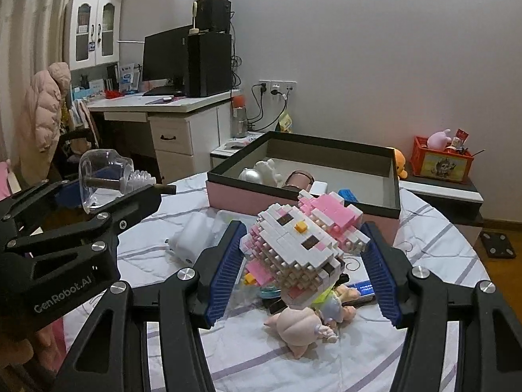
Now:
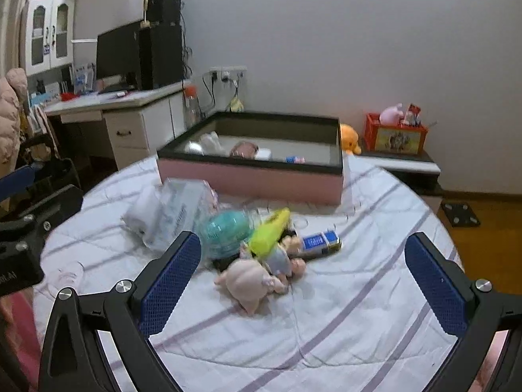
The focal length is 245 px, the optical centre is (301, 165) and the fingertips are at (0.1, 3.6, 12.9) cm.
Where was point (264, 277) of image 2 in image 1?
[318, 326]
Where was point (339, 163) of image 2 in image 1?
[396, 204]
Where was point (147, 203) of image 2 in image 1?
[197, 233]
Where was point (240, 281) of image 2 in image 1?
[293, 329]
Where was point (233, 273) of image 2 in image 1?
[286, 321]
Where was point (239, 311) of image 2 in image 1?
[286, 353]
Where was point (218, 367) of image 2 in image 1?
out of view
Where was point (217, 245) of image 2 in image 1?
[269, 286]
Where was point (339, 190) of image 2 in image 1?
[394, 232]
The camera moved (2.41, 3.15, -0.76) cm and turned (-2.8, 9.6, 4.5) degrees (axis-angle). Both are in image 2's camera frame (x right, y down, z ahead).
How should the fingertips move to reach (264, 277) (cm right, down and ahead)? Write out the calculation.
Same point in image 1: (318, 326)
Lens distortion: too large to triangulate
Depth by eye ≈ 18.5 cm
Right of the camera ≈ -3.0 cm
Down from the camera ≈ 9.2 cm
From the fingertips = (right, down, depth) - fingertips = (-3.0, 9.2, 18.5) - (0.1, 3.6, 12.9) = (-3.1, 5.6, 5.6) cm
Between the fingers? no
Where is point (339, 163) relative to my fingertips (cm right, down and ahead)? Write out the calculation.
Same point in image 1: (396, 204)
Lens distortion: too large to triangulate
Depth by eye ≈ 31.7 cm
Right of the camera = (x - centre x) * depth / focal length = (339 - 301) * 31.7 / 245 = 4.9 cm
Down from the camera = (y - centre y) * depth / focal length = (163 - 165) * 31.7 / 245 = -0.3 cm
From the fingertips = (right, down, depth) - fingertips = (4.9, -0.3, 31.7) - (0.1, 3.6, 12.9) = (4.8, -3.9, 18.8) cm
Between the fingers? no
